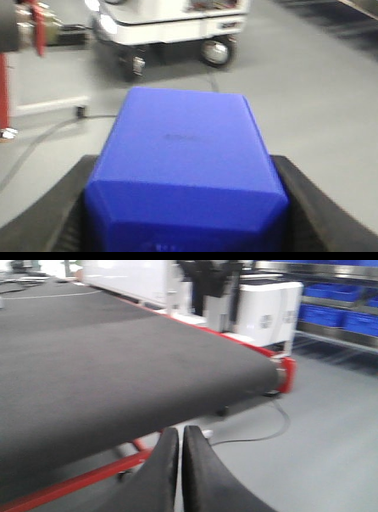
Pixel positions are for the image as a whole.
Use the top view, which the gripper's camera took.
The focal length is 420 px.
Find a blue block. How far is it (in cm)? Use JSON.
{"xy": [185, 188], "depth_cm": 9.2}
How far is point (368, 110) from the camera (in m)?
2.082
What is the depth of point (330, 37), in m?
2.749
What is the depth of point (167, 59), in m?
2.206
